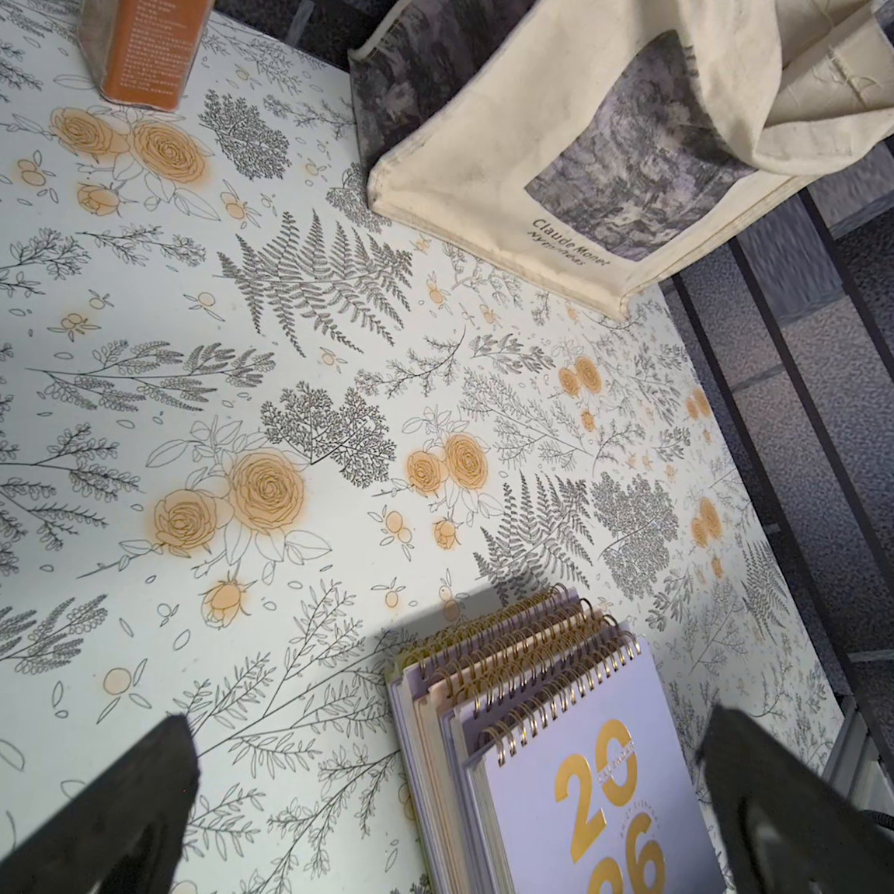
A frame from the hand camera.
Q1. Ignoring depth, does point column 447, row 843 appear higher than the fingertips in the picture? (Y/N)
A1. N

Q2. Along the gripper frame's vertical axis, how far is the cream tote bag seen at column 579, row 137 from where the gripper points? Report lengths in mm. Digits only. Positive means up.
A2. +98

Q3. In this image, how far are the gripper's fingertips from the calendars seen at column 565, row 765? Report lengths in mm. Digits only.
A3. 187

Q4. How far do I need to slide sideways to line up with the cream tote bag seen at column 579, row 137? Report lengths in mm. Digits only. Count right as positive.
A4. +96

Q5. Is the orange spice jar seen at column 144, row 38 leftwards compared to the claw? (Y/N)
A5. Y

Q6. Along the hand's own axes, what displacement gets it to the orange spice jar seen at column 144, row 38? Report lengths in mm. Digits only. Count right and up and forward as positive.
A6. (-152, +137, +258)

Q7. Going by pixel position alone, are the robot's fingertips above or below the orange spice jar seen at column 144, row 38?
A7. below

